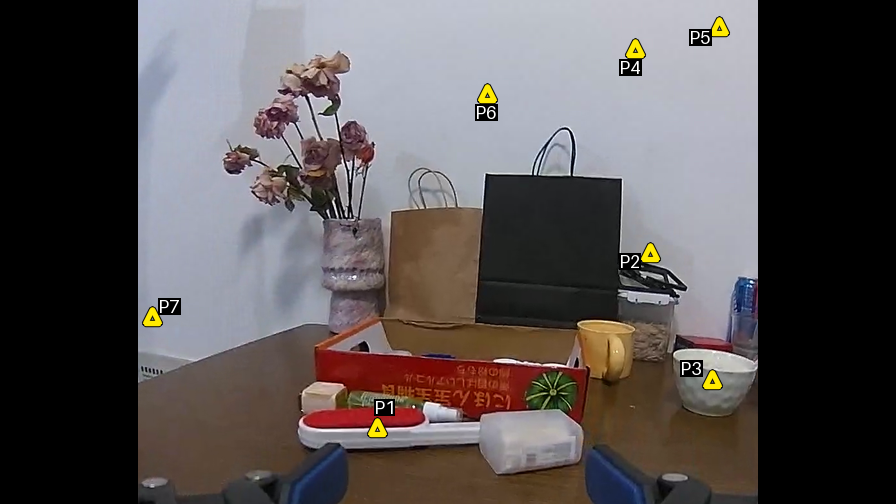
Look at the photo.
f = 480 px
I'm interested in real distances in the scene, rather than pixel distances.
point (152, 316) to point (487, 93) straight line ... 120.3 cm
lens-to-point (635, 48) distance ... 88.5 cm
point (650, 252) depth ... 89.5 cm
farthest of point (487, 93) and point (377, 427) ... point (487, 93)
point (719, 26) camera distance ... 82.4 cm
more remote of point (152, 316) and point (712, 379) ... point (152, 316)
